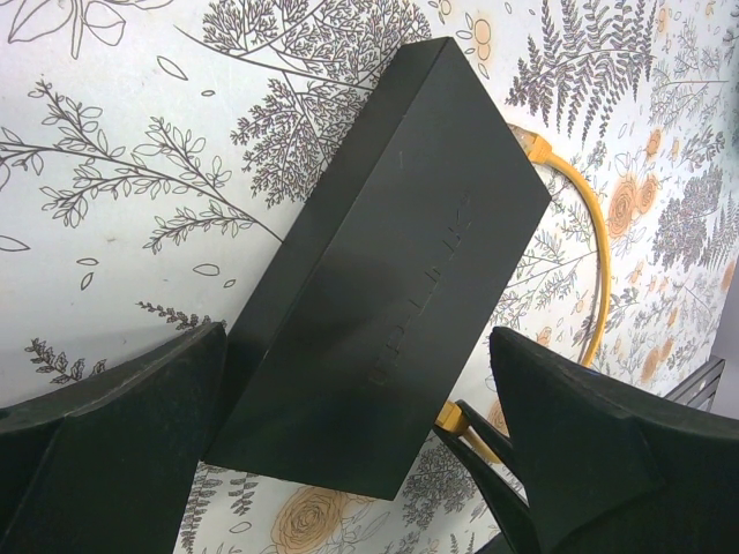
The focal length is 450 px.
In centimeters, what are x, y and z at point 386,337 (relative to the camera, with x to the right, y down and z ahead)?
(0.9, 2.1, 16.7)

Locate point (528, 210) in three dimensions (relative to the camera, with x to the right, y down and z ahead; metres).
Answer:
(0.076, -0.032, 0.203)

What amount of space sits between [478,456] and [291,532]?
0.303 feet

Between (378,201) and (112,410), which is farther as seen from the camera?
(378,201)

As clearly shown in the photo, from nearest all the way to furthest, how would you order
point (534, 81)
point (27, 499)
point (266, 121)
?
1. point (27, 499)
2. point (266, 121)
3. point (534, 81)

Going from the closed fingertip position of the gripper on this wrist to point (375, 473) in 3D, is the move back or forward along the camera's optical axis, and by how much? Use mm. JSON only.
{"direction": "forward", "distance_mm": 36}

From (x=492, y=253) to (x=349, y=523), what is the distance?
0.148 meters

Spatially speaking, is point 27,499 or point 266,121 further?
point 266,121

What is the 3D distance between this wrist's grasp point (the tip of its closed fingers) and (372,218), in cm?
3.9

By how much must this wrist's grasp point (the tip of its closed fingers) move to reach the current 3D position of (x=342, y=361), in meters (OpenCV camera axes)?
(-0.005, 0.010, 0.007)

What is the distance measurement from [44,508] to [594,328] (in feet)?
1.176

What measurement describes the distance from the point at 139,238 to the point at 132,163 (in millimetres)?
21

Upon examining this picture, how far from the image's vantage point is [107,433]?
8.2cm

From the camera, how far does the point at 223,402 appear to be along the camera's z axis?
0.460 feet

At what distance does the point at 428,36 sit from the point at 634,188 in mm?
232

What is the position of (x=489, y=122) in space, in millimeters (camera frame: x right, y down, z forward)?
(49, -61, 173)

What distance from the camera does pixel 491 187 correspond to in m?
0.183

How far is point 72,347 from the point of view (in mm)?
126

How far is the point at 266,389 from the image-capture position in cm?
14.0

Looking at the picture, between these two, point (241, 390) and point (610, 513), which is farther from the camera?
point (241, 390)

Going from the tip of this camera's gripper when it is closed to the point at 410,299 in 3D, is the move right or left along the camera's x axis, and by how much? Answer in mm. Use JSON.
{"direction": "right", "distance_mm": 20}

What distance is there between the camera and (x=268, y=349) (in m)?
0.137

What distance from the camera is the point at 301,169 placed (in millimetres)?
157

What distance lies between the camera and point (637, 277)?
0.375 metres

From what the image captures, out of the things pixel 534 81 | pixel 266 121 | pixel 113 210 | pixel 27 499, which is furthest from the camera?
pixel 534 81

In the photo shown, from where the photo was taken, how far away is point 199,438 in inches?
5.02

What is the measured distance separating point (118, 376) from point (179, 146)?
6.9cm
